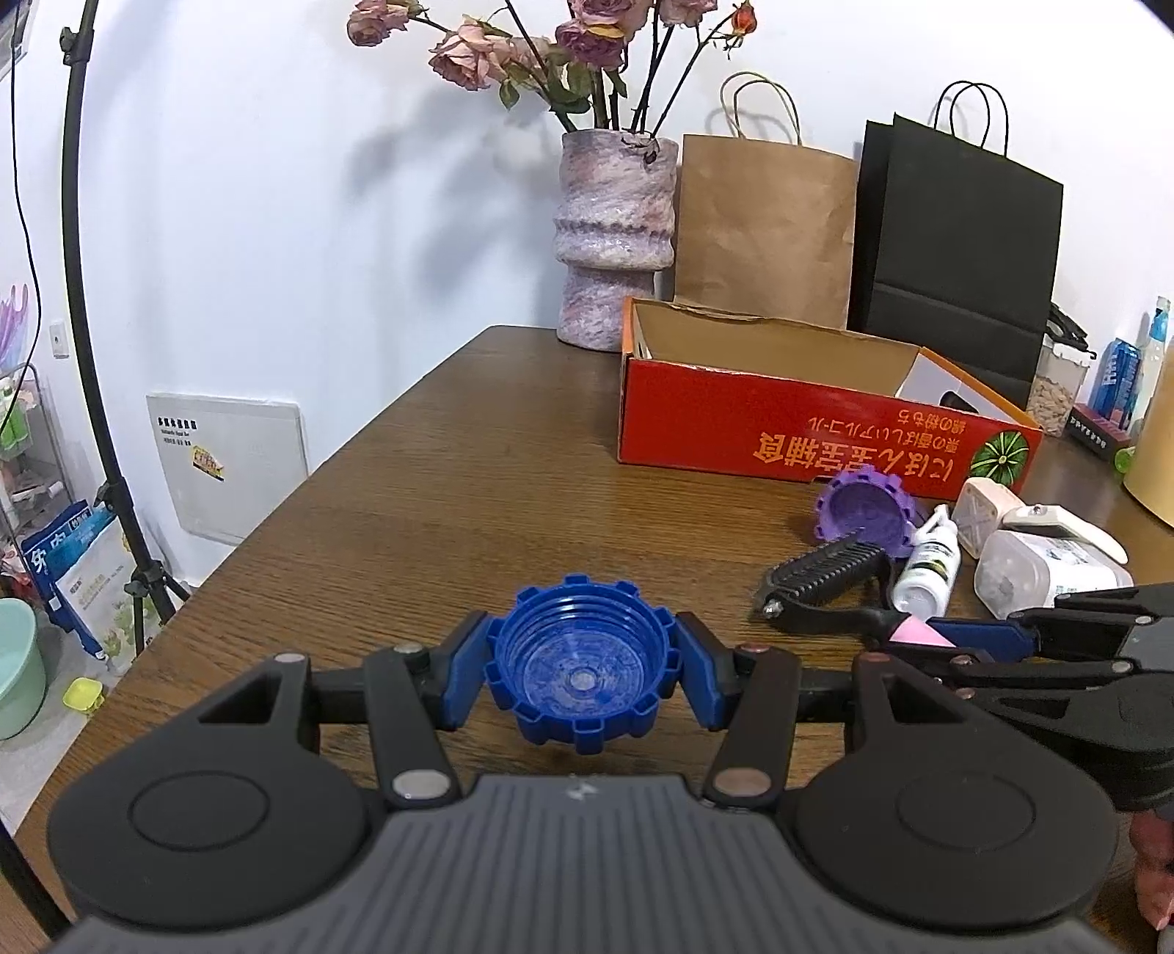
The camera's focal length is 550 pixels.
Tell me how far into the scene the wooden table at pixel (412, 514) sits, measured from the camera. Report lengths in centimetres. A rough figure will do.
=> 28 cm
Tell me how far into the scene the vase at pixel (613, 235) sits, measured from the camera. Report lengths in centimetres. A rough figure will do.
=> 51 cm
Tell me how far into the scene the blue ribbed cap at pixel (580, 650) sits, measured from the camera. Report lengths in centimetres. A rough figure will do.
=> 14 cm
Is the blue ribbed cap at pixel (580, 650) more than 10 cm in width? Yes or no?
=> no
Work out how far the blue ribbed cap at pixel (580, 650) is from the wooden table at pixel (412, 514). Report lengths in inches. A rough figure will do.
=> 7 in
